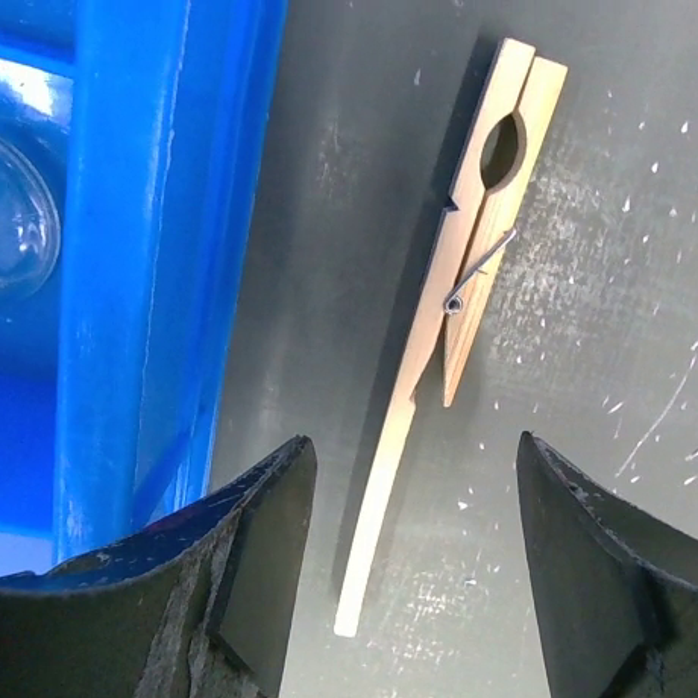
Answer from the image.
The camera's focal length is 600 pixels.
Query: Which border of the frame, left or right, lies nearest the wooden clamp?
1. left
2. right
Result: 2.
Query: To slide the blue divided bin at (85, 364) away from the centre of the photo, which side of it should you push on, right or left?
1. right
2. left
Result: 1.
